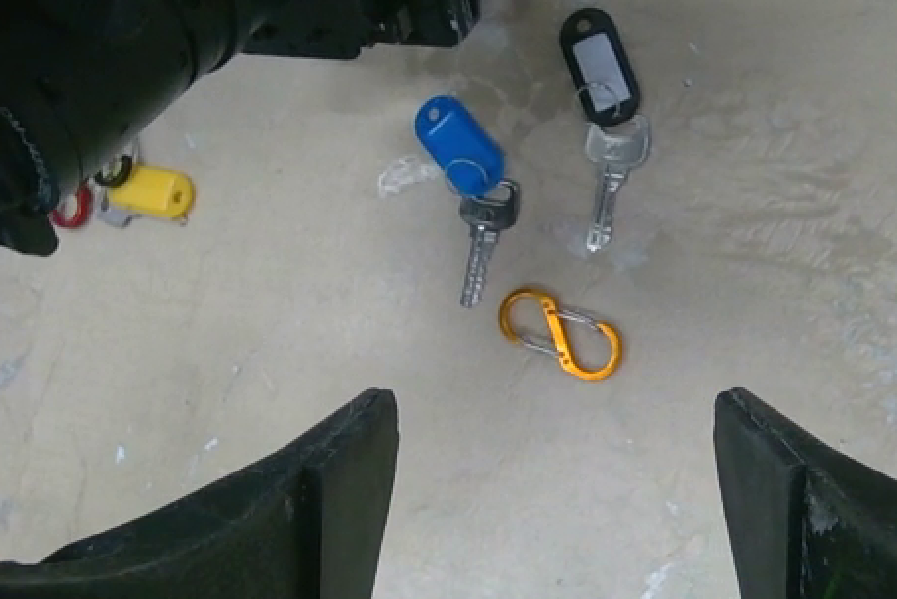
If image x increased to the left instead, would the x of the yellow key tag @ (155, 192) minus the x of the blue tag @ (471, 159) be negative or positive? positive
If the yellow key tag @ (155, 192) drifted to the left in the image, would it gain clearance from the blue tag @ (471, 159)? yes
